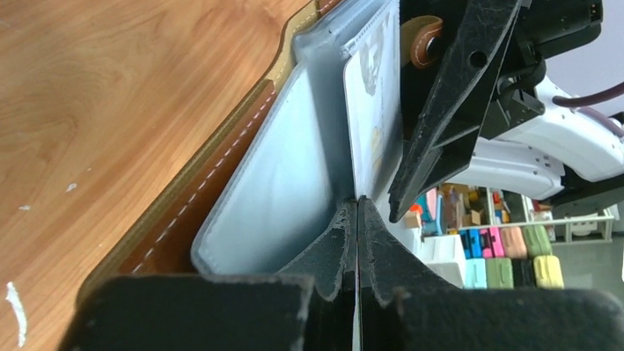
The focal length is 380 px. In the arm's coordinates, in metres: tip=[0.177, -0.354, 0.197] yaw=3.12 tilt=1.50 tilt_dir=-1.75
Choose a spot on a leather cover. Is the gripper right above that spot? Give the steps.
Leather cover: at (150, 252)
Going straight down, the gripper lands at: (64, 253)
Gap right in the picture: about -0.076 m (as if seen from straight overhead; perspective puts the point's pixel right of the landing spot)
Gap up in the picture: about -0.037 m
Picture right, in the arm's axes = (cos(yaw), sin(yaw)) = (cos(3.12), sin(3.12)) = (-1.000, 0.022)
Picture up, in the arm's axes = (-sin(yaw), cos(yaw)) = (-0.022, -1.000)
Move = gap right * picture right + gap up * picture up = -0.076 * (-1.000, 0.022) + (-0.037) * (-0.022, -1.000) = (0.077, 0.035) m
Goal = tip + move = (0.177, -0.354) + (0.077, 0.035) = (0.254, -0.319) m
Length of the move = sqrt(0.077^2 + 0.035^2) = 0.085 m
Lined up (within 0.02 m)? 0.085 >= 0.02, so no
